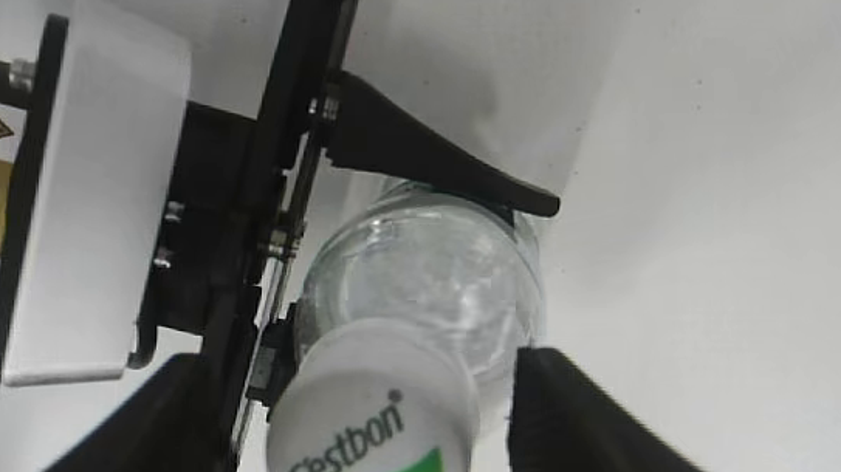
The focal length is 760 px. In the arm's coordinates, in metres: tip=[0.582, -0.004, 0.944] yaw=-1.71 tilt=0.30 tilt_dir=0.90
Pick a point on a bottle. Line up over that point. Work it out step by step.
Bottle: pixel (420, 305)
Going straight down, the gripper lands at: (363, 406)
Gap right in the picture ≈ 0.003 m
Gap up in the picture ≈ 0.003 m
Picture right, in the arm's axes = (cos(yaw), sin(yaw)) = (cos(-1.71), sin(-1.71)) = (-0.139, -0.990)
Picture up, in the arm's axes = (-sin(yaw), cos(yaw)) = (0.990, -0.139)
Move = gap right * picture right + gap up * picture up = 0.003 * (-0.139, -0.990) + 0.003 * (0.990, -0.139) = (0.003, -0.003) m
Target = tip + move = (0.582, -0.004) + (0.003, -0.003) = (0.585, -0.007) m
Length of the move = sqrt(0.003^2 + (-0.003)^2) = 0.004 m
Lined up before moving (within 0.02 m)? 0.004 < 0.02, so yes
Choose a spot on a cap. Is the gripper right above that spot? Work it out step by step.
Cap: pixel (372, 434)
Going straight down, the gripper lands at: (363, 406)
Gap right in the picture ≈ 0.003 m
Gap up in the picture ≈ 0.000 m
Picture right, in the arm's axes = (cos(yaw), sin(yaw)) = (cos(-1.71), sin(-1.71)) = (-0.139, -0.990)
Picture up, in the arm's axes = (-sin(yaw), cos(yaw)) = (0.990, -0.139)
Move = gap right * picture right + gap up * picture up = 0.003 * (-0.139, -0.990) + 0.000 * (0.990, -0.139) = (0.000, -0.003) m
Target = tip + move = (0.582, -0.004) + (0.000, -0.003) = (0.582, -0.007) m
Length of the move = sqrt(0.000^2 + (-0.003)^2) = 0.003 m
Lined up (within 0.02 m)? 0.003 < 0.02, so yes
